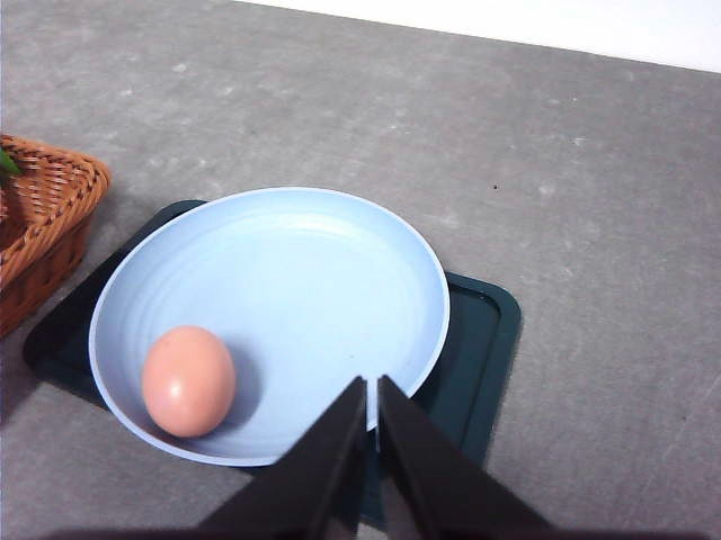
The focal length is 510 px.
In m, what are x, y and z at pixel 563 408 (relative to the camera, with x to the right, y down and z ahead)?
(0.105, 0.076, 0.277)

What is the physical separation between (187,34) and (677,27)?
1.792 feet

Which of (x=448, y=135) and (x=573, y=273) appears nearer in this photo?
(x=573, y=273)

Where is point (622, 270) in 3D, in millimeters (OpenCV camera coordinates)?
(171, 1, 348)

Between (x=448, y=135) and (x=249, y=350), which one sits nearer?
(x=249, y=350)

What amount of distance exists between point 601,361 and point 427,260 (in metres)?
0.12

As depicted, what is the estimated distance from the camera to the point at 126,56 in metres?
0.57

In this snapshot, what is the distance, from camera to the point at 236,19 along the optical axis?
0.65 m

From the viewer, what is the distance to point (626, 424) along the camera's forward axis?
0.890ft

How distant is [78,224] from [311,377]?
172 millimetres

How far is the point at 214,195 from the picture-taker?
406mm

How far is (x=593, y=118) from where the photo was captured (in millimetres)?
482

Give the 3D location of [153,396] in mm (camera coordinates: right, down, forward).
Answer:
(-101, 59, 238)

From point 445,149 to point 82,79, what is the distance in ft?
1.28

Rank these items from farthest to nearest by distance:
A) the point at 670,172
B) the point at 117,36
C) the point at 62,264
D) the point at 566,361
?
the point at 117,36, the point at 670,172, the point at 62,264, the point at 566,361

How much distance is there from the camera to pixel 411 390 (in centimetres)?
24.9

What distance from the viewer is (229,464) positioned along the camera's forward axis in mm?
228

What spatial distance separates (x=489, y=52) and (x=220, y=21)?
0.34 metres

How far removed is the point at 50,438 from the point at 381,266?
20.6 centimetres

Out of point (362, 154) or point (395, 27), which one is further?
point (395, 27)

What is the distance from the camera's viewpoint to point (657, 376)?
11.46 inches

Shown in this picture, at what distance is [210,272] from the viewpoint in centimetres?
32.9

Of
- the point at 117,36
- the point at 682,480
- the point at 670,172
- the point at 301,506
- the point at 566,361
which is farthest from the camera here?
the point at 117,36
